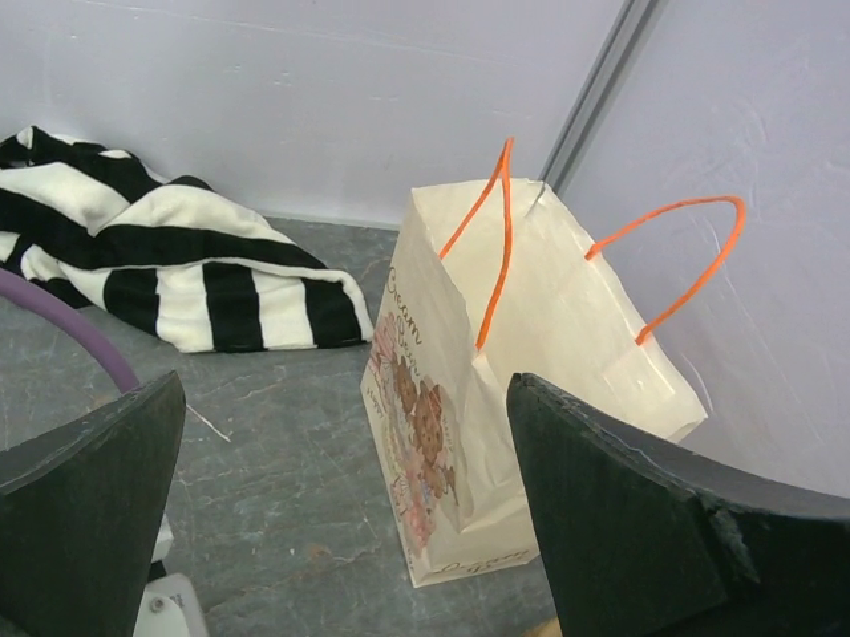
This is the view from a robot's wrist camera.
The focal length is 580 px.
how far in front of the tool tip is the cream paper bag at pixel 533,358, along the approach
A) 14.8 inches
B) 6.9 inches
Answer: B
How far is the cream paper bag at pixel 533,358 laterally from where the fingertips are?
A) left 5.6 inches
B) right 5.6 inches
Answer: B
